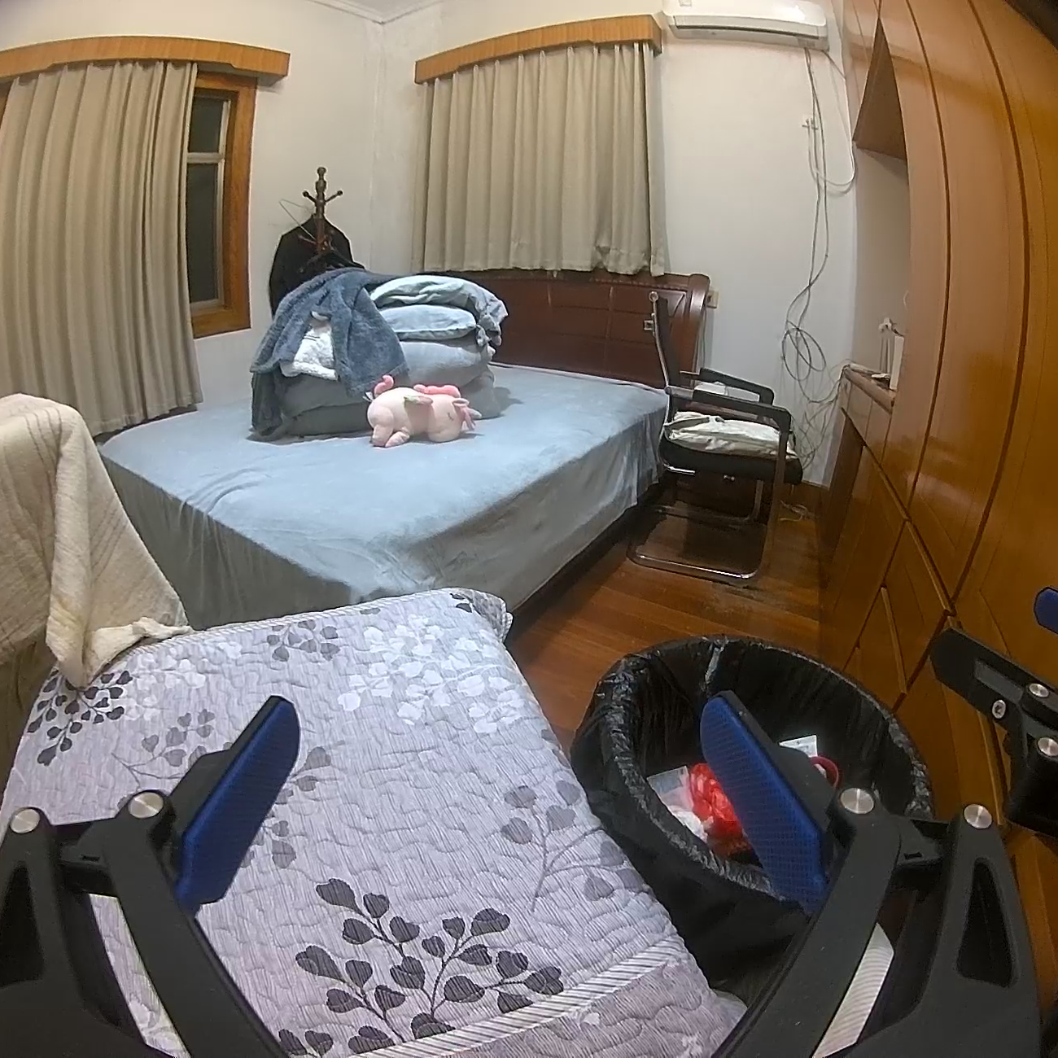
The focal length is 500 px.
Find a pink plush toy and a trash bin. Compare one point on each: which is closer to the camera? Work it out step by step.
Pink plush toy: at (402, 413), depth ≈ 131.9 cm
Trash bin: at (632, 703), depth ≈ 42.0 cm
Comparison: 42.0 < 131.9
Answer: trash bin
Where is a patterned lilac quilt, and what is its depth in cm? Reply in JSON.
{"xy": [429, 894], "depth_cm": 28.9}
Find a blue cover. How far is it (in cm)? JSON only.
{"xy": [257, 531], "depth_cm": 91.4}
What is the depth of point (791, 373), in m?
1.97
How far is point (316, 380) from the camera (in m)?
1.40
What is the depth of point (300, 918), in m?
0.26
